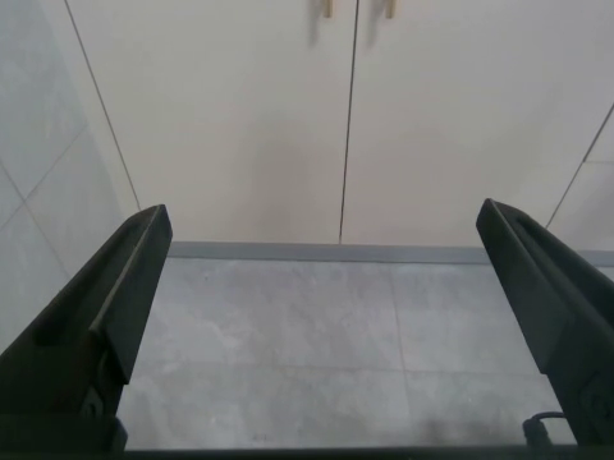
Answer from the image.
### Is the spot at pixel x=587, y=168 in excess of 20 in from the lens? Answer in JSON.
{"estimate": true}

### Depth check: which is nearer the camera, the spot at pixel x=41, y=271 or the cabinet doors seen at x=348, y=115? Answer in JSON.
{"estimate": "spot at pixel x=41, y=271"}

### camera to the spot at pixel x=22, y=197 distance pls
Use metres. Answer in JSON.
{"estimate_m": 0.537}

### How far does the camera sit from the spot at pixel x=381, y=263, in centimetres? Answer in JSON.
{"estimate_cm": 102.9}

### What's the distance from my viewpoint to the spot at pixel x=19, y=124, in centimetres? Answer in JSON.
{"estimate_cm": 53.1}

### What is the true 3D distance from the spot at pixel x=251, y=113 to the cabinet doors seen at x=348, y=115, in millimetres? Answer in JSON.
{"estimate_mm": 163}

